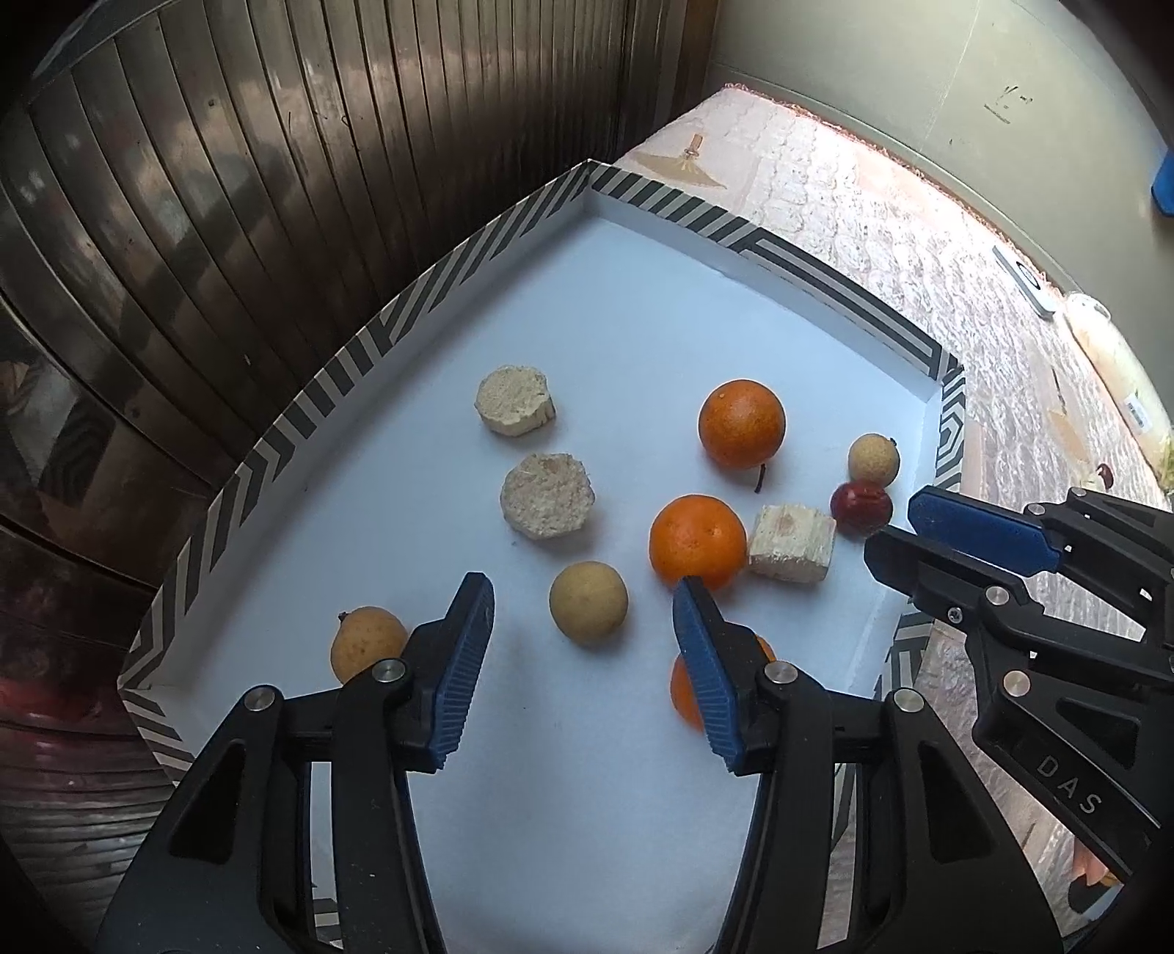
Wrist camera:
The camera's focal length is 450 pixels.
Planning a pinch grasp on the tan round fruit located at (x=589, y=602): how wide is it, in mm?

25 mm

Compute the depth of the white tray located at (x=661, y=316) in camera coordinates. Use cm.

19.9 cm

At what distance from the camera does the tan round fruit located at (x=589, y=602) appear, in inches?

5.0 in

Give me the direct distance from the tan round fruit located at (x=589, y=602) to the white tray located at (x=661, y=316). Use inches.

5.4 in

